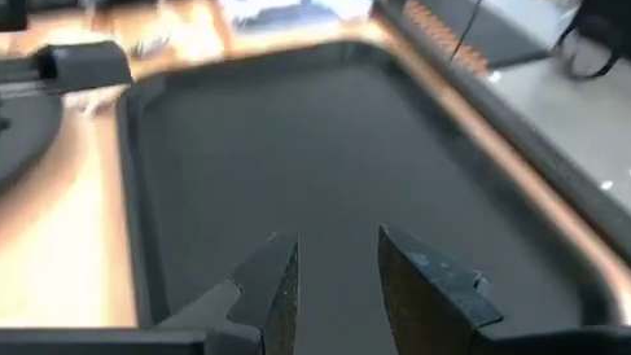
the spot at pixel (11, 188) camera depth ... 39.7 centimeters
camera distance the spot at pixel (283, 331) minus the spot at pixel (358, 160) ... -37.3 centimeters
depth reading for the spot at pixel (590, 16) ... 222.3 centimeters
